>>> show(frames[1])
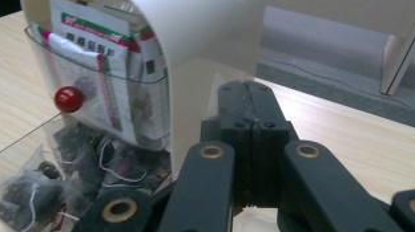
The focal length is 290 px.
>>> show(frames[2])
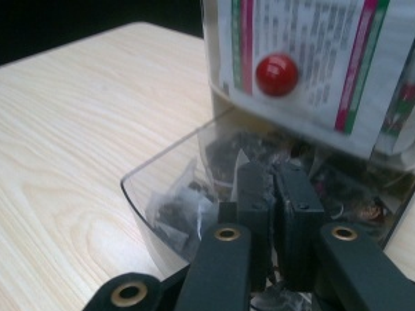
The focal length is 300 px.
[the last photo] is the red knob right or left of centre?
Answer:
Right
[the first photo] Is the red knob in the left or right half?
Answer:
Left
